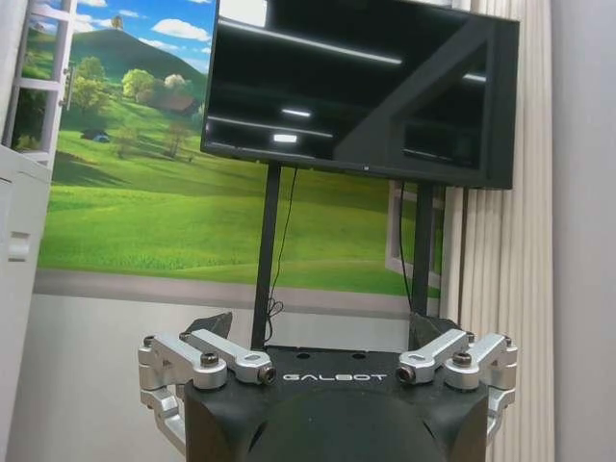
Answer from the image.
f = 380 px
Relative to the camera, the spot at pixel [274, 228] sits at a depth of one hundred eighteen centimetres.
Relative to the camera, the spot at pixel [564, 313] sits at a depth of one hundred twenty-five centimetres.
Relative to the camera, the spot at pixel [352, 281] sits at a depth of one hundred thirty-four centimetres.
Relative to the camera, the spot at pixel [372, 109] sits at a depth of one hundred thirteen centimetres.
